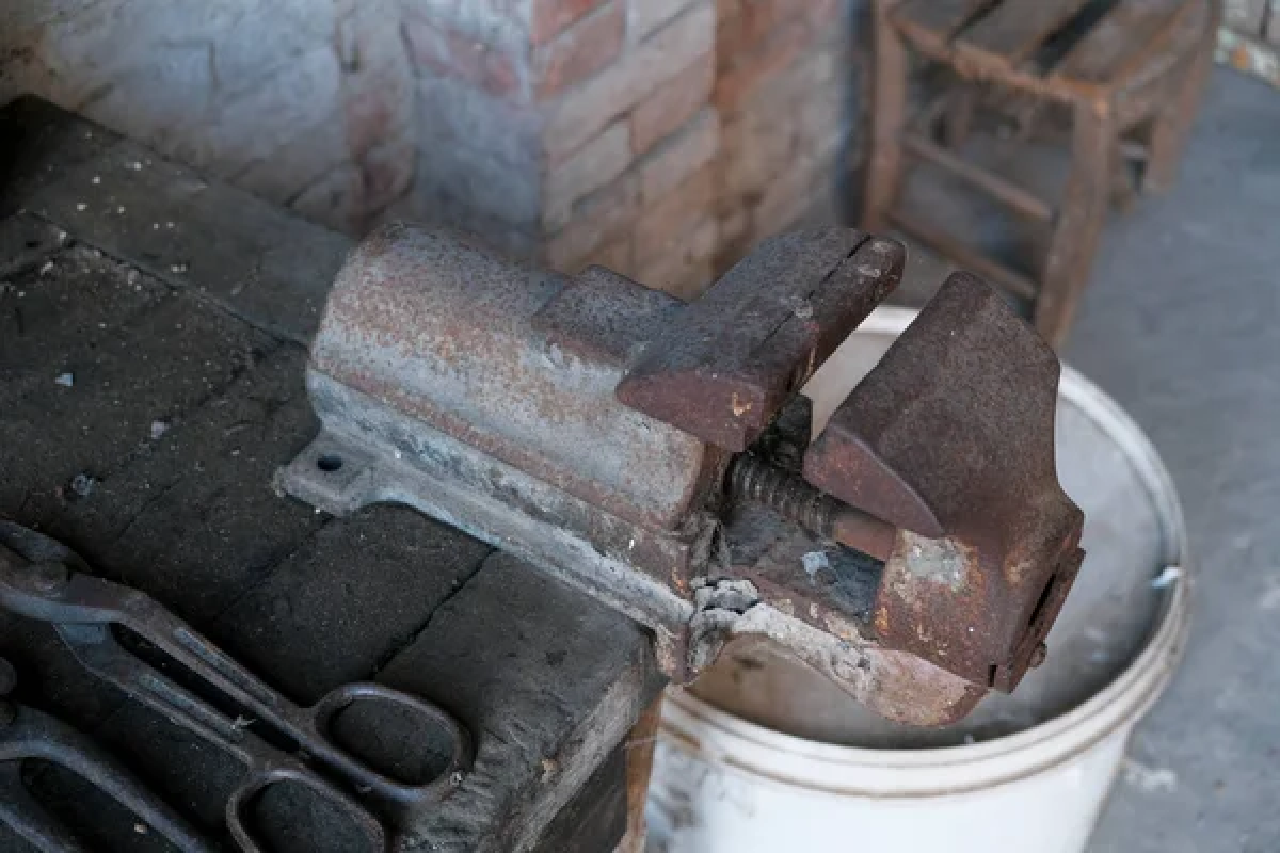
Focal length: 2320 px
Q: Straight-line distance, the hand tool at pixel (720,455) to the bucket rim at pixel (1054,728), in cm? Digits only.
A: 32.1
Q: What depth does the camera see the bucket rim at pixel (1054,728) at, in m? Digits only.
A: 1.275
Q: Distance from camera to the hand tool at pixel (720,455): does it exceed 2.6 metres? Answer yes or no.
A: no
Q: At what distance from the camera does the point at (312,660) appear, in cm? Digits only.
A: 108.4
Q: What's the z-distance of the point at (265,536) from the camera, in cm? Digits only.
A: 113.2
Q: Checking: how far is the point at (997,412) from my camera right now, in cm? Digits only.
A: 103.7
